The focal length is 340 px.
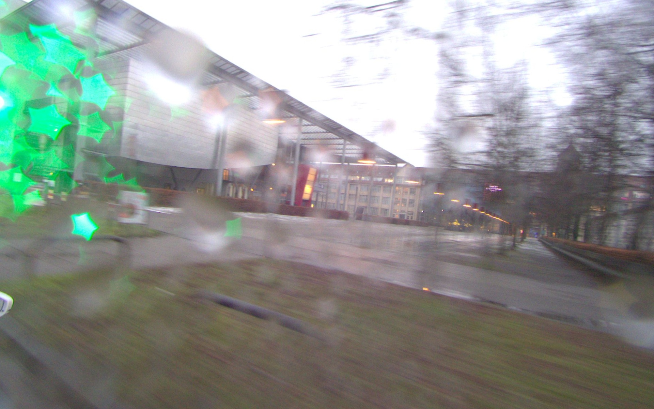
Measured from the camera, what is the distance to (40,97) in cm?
3976

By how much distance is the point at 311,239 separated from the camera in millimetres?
13800

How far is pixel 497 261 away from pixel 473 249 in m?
6.28

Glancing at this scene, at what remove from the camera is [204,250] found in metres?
8.80

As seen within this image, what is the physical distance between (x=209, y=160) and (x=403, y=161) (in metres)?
41.8

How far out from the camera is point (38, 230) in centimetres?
900

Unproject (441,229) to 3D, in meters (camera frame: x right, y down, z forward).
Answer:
(1.72, 0.22, 5.08)

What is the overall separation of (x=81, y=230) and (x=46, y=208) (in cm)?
422

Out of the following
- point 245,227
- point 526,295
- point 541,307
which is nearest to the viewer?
point 541,307

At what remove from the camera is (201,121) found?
41.6 meters

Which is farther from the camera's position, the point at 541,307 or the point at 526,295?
the point at 526,295

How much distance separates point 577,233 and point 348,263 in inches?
1412

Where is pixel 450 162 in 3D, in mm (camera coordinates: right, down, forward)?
(1845, -746, 5106)

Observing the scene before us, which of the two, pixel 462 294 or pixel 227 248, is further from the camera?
pixel 227 248

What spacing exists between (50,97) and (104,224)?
1652 inches

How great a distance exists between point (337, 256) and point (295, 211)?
3170cm

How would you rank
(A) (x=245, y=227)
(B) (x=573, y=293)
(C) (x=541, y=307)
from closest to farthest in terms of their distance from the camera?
(C) (x=541, y=307) → (B) (x=573, y=293) → (A) (x=245, y=227)

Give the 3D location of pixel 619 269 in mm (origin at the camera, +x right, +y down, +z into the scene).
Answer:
(9461, 1748, 10939)

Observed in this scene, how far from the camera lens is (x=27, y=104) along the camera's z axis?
125 feet

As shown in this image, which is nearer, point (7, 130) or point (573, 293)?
point (573, 293)

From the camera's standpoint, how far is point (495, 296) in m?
7.10

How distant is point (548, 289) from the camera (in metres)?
8.42

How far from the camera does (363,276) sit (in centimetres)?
729
